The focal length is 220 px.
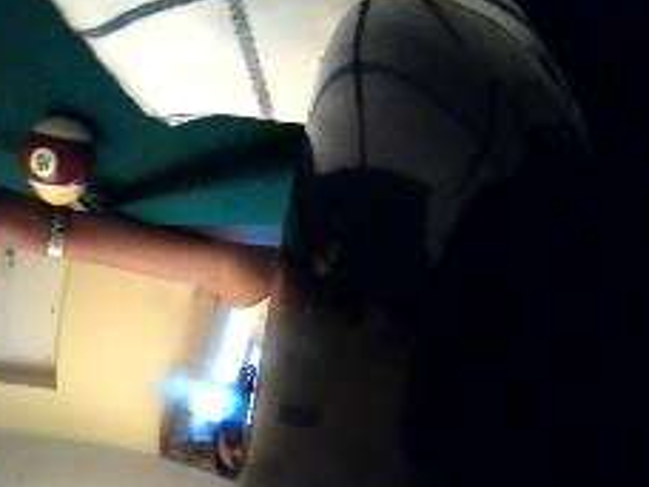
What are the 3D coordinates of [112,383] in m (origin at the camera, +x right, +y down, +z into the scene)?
(-2.176, 1.655, 1.371)

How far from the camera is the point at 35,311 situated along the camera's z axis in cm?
82.5

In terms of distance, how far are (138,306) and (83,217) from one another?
2421mm

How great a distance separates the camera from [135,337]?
64.92 inches

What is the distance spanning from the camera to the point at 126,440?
1318 millimetres

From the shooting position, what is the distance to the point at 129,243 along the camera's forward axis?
18.0cm

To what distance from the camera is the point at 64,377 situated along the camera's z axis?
3.112 feet

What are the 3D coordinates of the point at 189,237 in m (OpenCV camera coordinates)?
(-0.172, -0.009, 0.249)

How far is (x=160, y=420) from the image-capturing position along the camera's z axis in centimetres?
167.4

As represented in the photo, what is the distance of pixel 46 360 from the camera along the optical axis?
2.777 feet

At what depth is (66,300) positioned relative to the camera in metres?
1.140

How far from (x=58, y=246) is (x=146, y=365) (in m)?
2.671

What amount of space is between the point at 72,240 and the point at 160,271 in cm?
11.7

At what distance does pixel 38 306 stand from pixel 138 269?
2709mm

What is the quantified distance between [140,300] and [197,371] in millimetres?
1134

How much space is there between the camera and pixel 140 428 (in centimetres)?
148.5

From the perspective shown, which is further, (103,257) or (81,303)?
(81,303)

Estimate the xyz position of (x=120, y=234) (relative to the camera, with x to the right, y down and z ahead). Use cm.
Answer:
(-22.0, -1.3, 17.3)

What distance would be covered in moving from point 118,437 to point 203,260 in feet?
11.058
